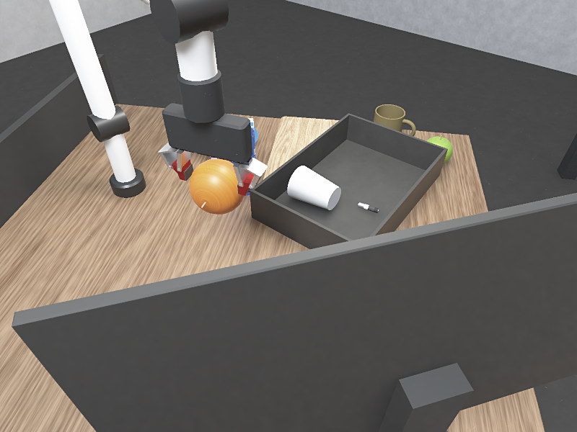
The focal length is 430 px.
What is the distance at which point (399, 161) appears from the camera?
104.6 centimetres

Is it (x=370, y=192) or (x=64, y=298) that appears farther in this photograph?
(x=370, y=192)

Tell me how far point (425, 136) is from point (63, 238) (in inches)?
35.44

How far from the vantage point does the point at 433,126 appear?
260.8 centimetres

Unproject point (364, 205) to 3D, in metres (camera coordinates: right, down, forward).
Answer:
(0.163, -0.022, 0.913)

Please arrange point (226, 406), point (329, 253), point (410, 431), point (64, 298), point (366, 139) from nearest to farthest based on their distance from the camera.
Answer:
point (329, 253)
point (226, 406)
point (410, 431)
point (64, 298)
point (366, 139)

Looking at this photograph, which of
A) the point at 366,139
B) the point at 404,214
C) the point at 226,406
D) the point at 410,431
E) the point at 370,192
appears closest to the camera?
the point at 226,406

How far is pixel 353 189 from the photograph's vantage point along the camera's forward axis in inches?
38.15

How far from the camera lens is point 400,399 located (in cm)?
36.0

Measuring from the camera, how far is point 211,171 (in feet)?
1.922

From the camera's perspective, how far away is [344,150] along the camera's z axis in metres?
1.079

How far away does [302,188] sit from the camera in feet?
2.906

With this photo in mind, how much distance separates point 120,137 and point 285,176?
348 mm

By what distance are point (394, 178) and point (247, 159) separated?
21.34 inches

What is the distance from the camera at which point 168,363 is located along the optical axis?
246 mm

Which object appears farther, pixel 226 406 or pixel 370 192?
pixel 370 192

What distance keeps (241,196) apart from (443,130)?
226.0cm

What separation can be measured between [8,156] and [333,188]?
2.199 ft

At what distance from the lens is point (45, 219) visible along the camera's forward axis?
0.899 metres

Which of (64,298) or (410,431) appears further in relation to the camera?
(64,298)

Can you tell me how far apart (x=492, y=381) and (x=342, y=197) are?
1.843 feet

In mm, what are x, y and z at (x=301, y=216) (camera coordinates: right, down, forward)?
(25, 1, 798)

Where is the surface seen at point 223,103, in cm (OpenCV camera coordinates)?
(-7.9, -13.7, 52.0)
